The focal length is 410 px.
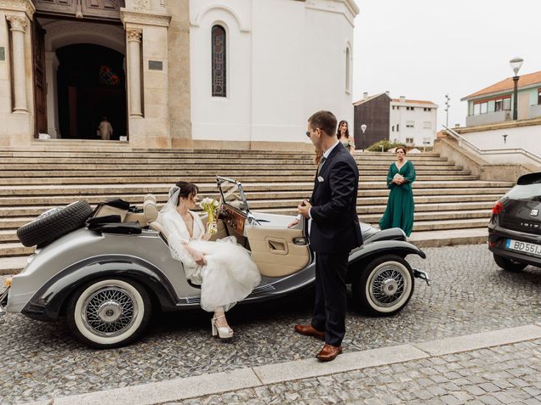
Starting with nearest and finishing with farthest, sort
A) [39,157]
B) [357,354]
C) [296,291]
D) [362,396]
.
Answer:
[362,396]
[357,354]
[296,291]
[39,157]

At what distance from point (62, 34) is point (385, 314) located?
17.6 meters

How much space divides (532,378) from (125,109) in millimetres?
20508

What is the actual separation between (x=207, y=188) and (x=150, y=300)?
19.5ft

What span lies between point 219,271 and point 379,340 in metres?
1.53

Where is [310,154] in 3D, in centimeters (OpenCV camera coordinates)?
(138, -167, 1423)

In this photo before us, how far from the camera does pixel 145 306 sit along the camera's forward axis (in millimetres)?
3417

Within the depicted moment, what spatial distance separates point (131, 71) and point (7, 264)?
9914 mm

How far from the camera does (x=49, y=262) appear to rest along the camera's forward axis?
10.7 ft

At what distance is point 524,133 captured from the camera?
13.8 metres

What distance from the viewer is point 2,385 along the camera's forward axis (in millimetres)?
2782

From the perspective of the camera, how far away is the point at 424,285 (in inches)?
203

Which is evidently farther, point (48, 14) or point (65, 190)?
point (48, 14)

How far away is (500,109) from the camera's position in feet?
151

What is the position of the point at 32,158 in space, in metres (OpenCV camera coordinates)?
(-5.90, -1.10, 10.08)

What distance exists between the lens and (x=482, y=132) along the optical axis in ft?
51.5

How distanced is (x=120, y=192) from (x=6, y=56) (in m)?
7.25

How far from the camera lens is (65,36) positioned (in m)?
16.8

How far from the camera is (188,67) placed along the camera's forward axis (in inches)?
597

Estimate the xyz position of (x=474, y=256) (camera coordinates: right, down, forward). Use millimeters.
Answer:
(3443, 921, 6881)

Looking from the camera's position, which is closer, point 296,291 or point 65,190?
point 296,291

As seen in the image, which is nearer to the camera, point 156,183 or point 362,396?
point 362,396

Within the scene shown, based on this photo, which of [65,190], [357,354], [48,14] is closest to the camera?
[357,354]
